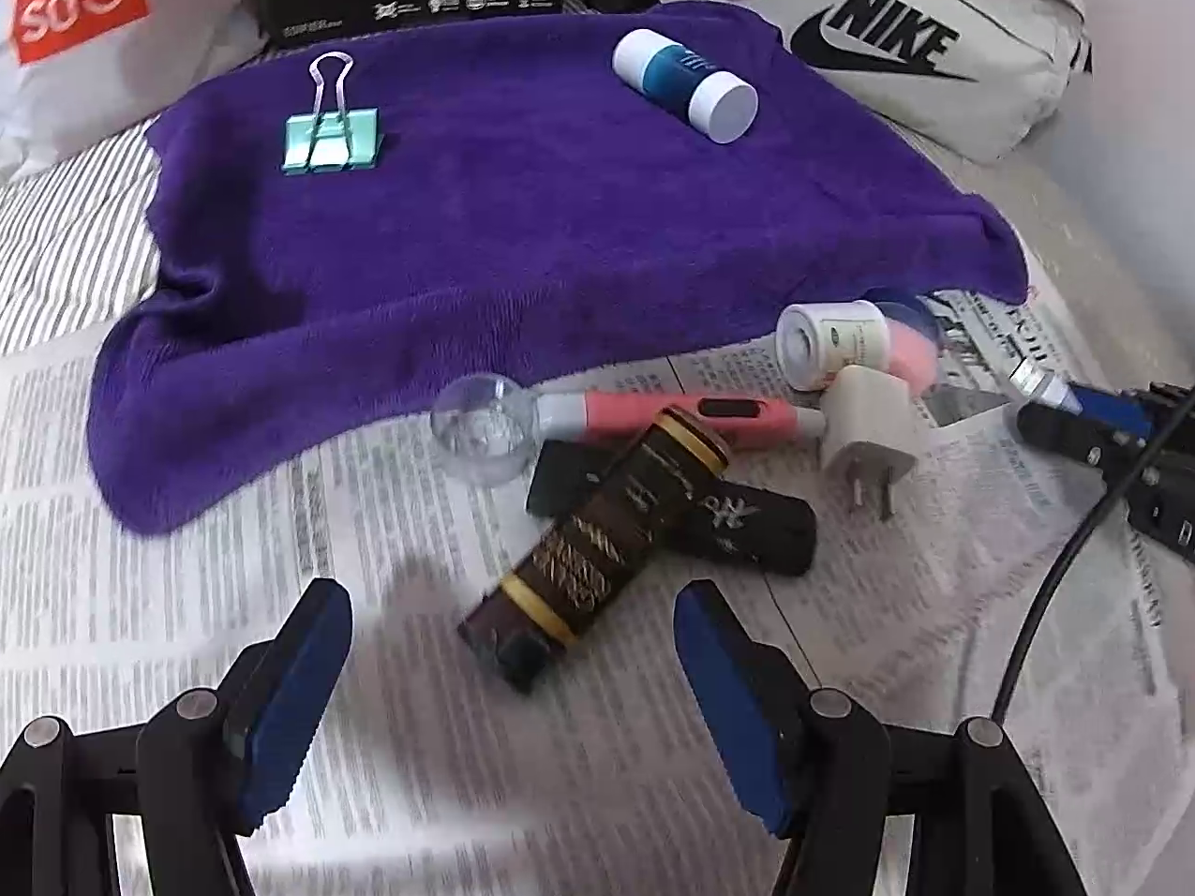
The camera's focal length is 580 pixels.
Question: From the camera's view, the space between the blue-and-white glue stick at (670,74) and the green binder clip at (342,138) lies on which side of the blue-and-white glue stick at (670,74), right or left?
Answer: left

Question: In a top-to-bottom list of what's in the photo, would the blue-and-white glue stick at (670,74) be placed after the pink pen at (748,421)?
Answer: no

Question: If y increases upward from the bottom of the image, is the y of the pink pen at (748,421) minus the y of the dark brown tube at (550,599) positive or negative?
Answer: positive

Question: Sorting the green binder clip at (342,138) and the blue-and-white glue stick at (670,74) by pixel x in ascending order, which comes first, the blue-and-white glue stick at (670,74) or the green binder clip at (342,138)?
Answer: the green binder clip

Question: If a lamp at the camera lit two equally pale objects, which would get more light, the blue-and-white glue stick at (670,74) or the dark brown tube at (550,599)?
Answer: the dark brown tube

Question: With y measured upward from the image's bottom edge, is the y of the blue-and-white glue stick at (670,74) greater than the y of the dark brown tube at (550,599)?
Answer: yes

